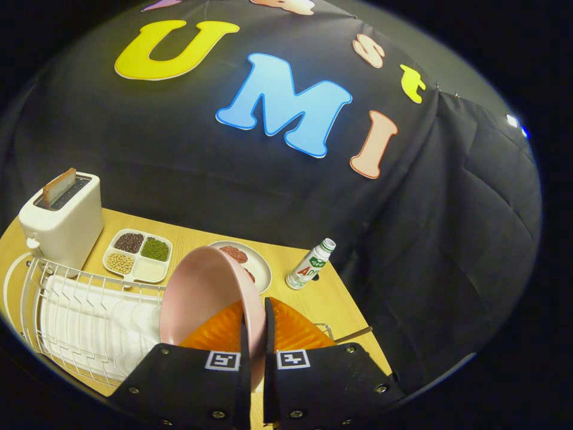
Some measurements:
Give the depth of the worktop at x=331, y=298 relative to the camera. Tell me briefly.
Its depth is about 57.7 cm.
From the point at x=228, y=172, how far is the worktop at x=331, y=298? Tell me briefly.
Straight line: 55.5 cm.
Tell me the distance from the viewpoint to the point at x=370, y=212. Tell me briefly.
Roughly 83.6 cm.
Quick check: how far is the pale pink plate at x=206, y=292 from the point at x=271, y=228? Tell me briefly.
About 49.9 cm, straight-line.
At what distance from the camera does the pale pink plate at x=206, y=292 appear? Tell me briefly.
Maybe 19.7 cm.
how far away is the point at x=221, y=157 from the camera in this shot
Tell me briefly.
It's roughly 50.1 cm from the lens.
